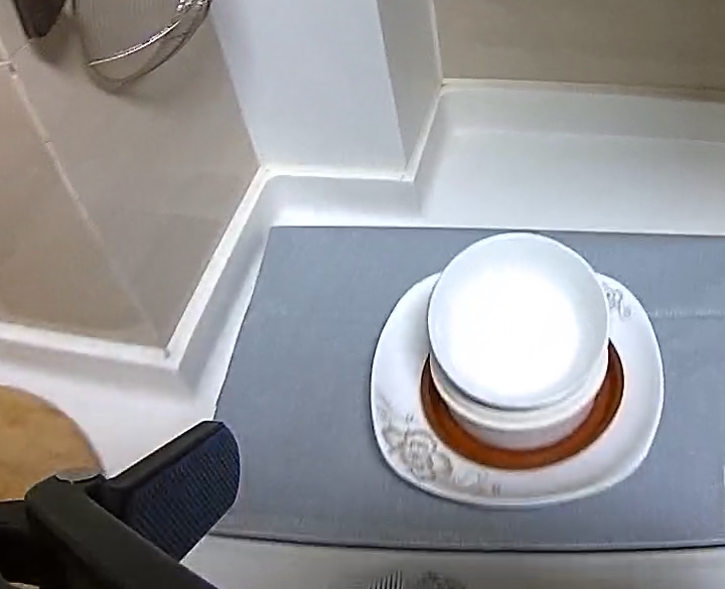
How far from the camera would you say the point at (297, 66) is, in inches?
25.0 inches

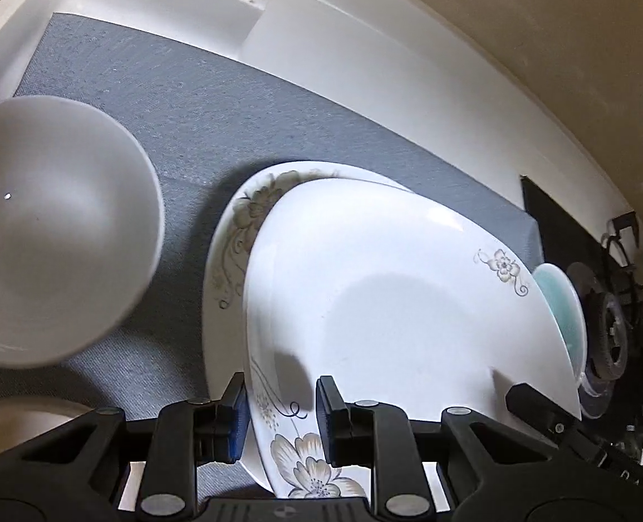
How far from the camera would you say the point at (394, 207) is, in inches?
8.9 inches

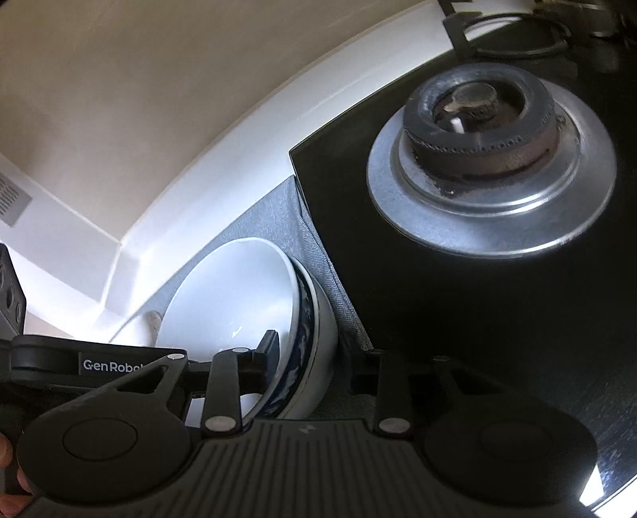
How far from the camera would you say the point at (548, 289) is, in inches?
4.7 inches

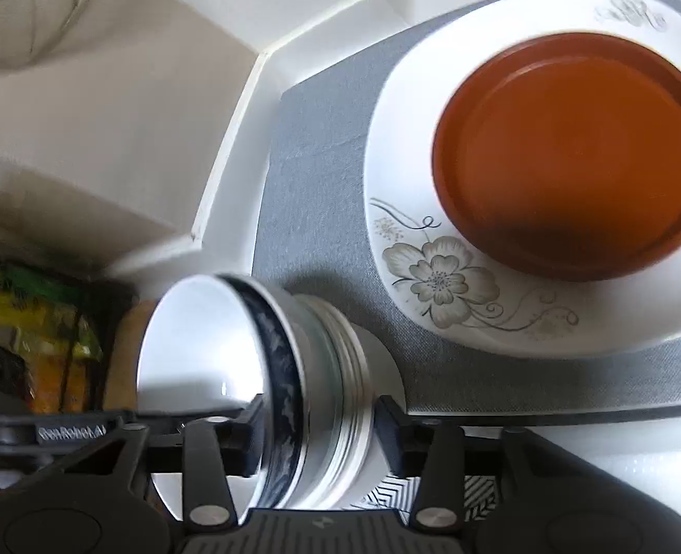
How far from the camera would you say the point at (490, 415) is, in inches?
6.4 inches

